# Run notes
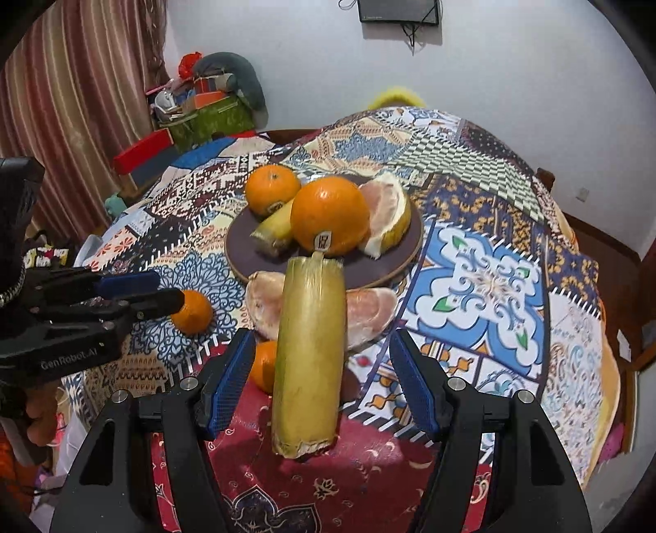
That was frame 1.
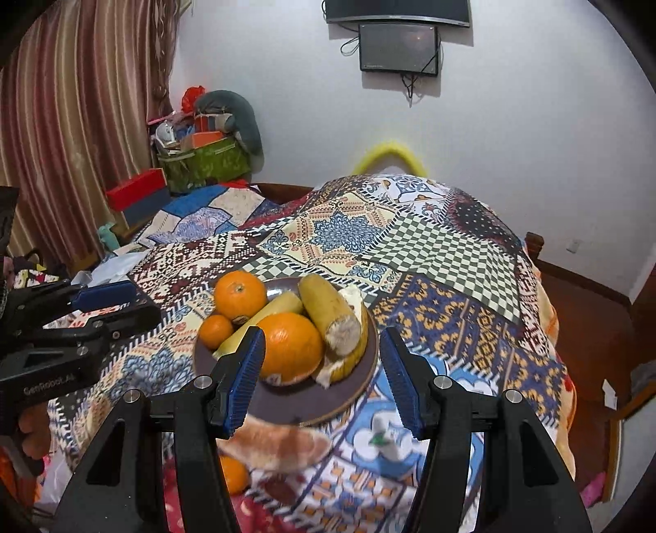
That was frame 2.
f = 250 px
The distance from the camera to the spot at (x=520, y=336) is 25.8 centimeters.
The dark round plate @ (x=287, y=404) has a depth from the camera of 20.3 centimeters.
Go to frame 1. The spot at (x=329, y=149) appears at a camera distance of 42.6 centimeters.
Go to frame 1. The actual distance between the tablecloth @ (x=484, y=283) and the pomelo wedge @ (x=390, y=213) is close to 10.2 centimeters.
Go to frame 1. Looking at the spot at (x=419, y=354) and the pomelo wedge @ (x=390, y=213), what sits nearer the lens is the spot at (x=419, y=354).
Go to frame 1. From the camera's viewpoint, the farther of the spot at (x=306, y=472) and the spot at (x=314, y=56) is the spot at (x=314, y=56).
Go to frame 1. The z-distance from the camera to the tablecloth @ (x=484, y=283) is 17.8 centimeters.
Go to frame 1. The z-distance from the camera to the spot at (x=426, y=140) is 42.7 centimeters.
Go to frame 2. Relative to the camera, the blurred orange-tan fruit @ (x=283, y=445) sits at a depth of 15.8 centimeters.
